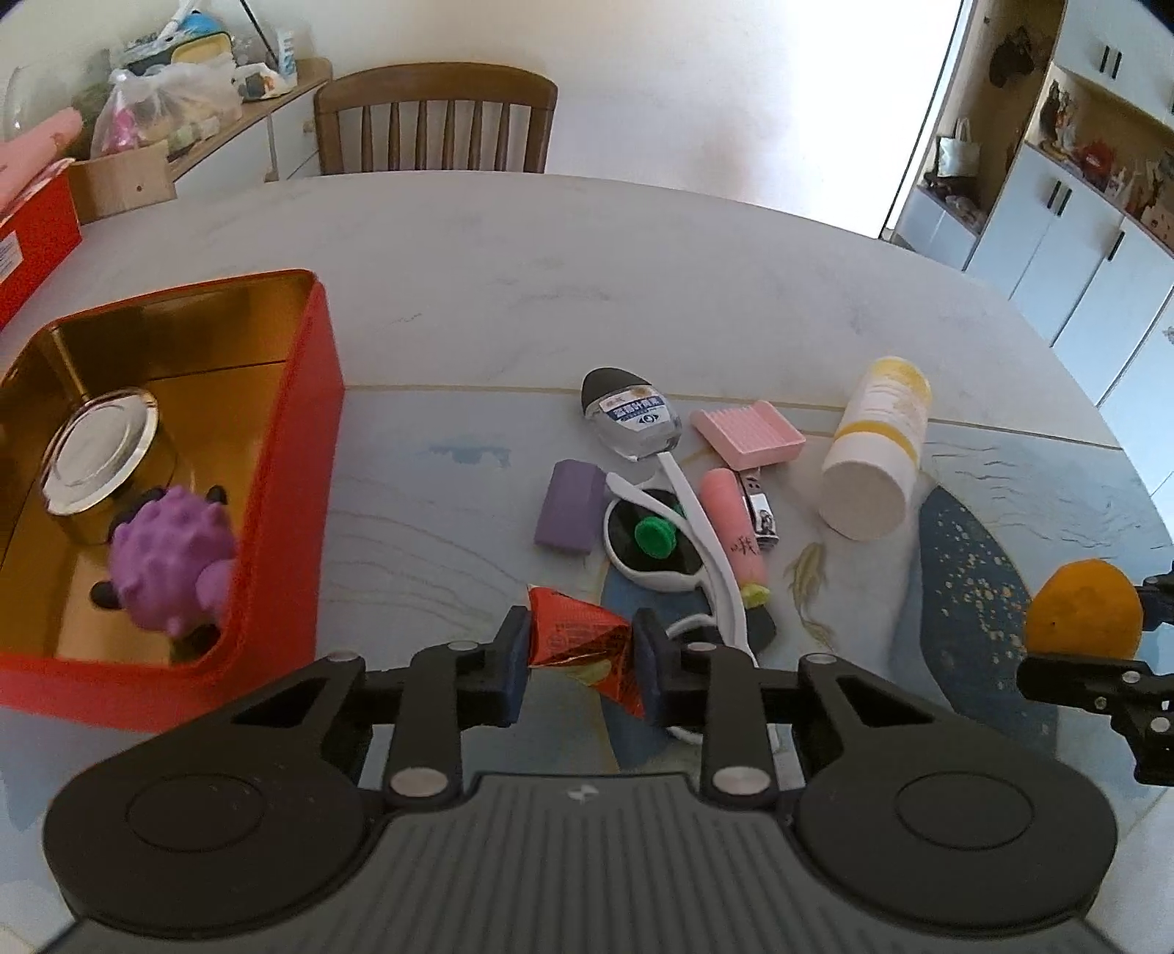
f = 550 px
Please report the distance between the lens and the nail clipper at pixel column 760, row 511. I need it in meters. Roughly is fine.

0.22m

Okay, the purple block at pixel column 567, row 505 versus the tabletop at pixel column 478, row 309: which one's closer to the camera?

the purple block

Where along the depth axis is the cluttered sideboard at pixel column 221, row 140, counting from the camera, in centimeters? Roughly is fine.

47cm

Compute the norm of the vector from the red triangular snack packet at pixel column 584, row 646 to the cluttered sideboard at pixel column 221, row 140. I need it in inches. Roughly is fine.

29in

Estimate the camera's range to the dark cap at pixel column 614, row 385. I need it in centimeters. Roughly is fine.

25cm

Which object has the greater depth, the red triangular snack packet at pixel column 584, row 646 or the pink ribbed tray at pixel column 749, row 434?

the pink ribbed tray

